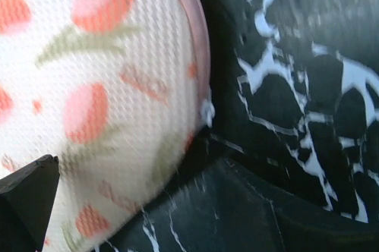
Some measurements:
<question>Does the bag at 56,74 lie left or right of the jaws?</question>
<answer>left</answer>
